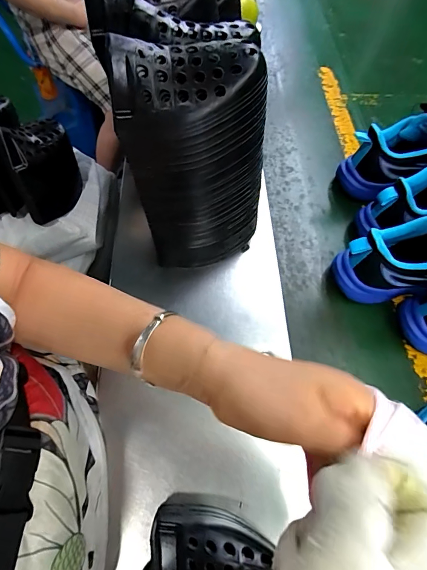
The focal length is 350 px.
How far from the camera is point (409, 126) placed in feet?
1.841

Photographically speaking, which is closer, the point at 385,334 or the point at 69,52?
the point at 385,334

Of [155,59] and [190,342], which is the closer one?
[190,342]

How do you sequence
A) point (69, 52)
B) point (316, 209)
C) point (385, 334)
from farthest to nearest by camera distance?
point (69, 52), point (316, 209), point (385, 334)

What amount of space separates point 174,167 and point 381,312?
1.186ft

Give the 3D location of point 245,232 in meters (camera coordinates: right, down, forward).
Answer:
(0.037, -0.076, 0.491)

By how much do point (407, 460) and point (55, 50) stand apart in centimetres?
123.1

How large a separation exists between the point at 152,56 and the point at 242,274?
0.306 m

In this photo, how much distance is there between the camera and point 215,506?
0.376 meters

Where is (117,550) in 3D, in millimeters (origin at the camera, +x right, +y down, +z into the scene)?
(-98, 253, 350)

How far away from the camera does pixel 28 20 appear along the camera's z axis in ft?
3.086

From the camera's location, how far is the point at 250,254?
0.529 meters

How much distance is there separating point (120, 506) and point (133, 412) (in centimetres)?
9.1

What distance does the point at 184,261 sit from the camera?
483 mm

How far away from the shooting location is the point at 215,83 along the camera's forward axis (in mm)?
302

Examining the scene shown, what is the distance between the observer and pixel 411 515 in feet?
0.614

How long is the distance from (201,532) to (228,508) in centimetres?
7.4

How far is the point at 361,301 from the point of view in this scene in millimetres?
523

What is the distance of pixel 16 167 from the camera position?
42.8 centimetres

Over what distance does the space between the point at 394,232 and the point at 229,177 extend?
25.0 cm

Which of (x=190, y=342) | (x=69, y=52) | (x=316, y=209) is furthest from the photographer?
(x=69, y=52)

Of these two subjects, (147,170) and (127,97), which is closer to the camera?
(127,97)

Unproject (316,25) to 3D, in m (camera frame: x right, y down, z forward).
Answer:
(0.247, -0.659, 0.886)
